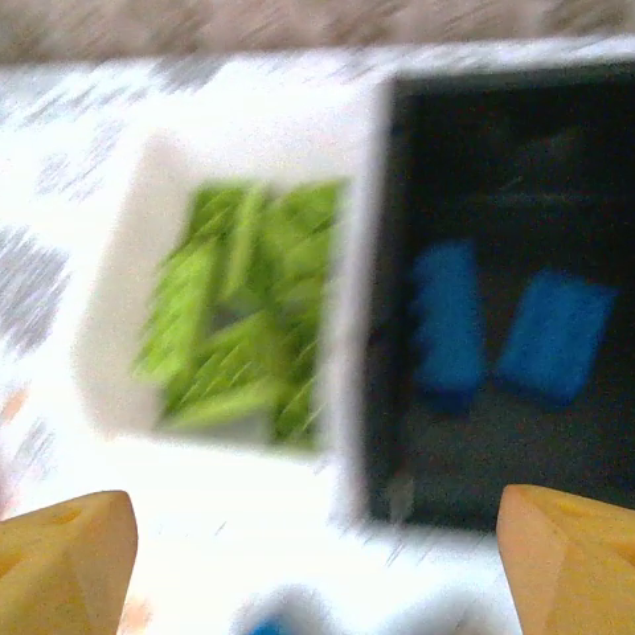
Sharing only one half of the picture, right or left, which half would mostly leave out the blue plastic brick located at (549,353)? left
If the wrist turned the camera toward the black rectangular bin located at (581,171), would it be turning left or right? right
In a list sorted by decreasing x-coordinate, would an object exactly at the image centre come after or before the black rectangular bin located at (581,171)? after
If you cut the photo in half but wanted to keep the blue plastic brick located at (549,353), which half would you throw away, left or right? left
